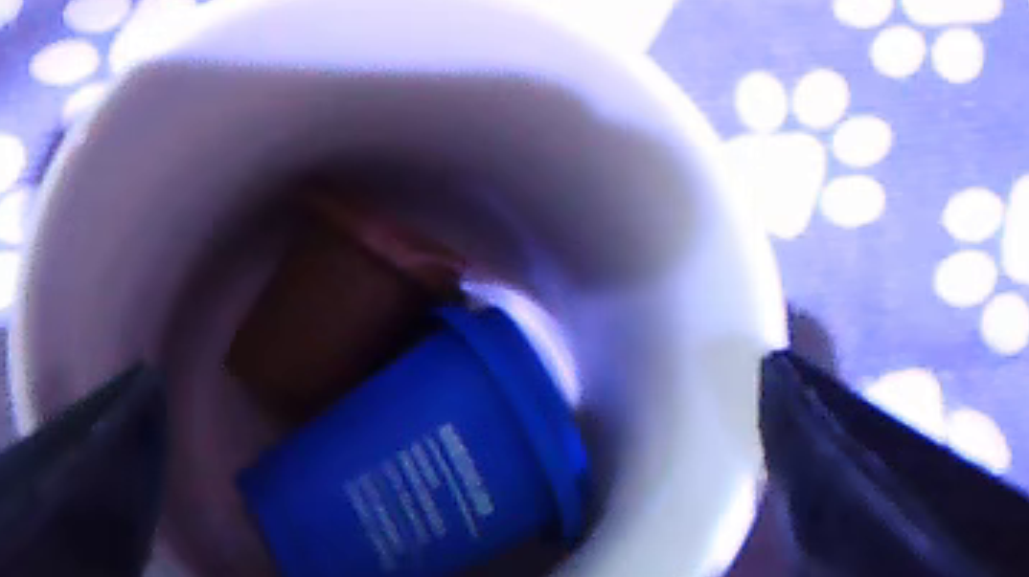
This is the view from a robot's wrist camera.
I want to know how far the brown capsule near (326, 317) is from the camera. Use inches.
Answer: 7.5
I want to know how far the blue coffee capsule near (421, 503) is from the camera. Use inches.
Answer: 6.5
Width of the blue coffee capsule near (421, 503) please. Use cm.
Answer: 2.9
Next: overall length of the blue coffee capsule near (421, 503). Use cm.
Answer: 4.3
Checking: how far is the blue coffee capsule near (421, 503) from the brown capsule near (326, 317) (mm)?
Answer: 35
